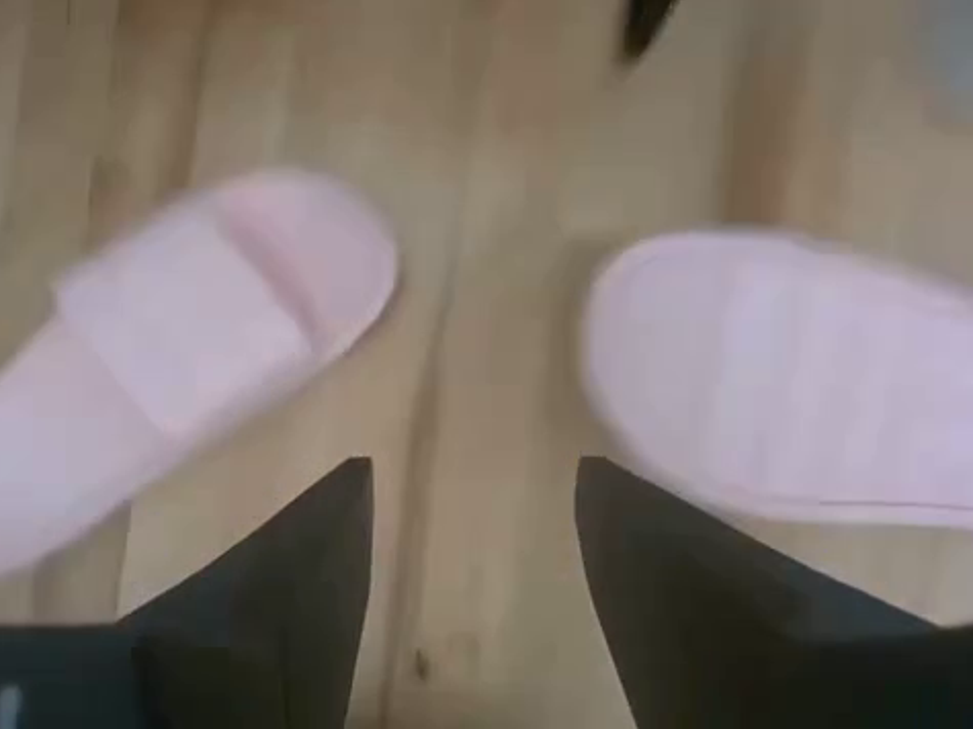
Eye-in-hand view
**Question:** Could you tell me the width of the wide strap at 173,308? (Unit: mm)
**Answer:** 70 mm

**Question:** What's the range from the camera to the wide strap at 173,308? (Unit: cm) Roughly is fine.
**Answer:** 27 cm

